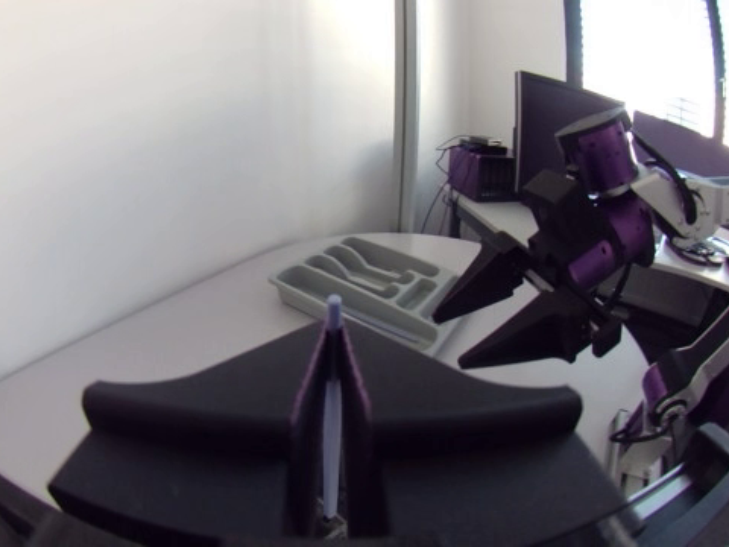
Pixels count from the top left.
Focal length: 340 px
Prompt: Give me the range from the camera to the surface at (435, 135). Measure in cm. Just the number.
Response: 165.3

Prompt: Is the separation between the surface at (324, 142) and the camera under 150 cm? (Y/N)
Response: Y

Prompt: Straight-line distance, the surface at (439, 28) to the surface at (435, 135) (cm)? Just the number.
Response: 60.4

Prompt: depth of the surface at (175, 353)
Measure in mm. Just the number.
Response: 539

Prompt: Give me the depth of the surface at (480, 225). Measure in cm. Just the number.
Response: 125.4

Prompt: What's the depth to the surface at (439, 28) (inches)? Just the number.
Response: 56.6

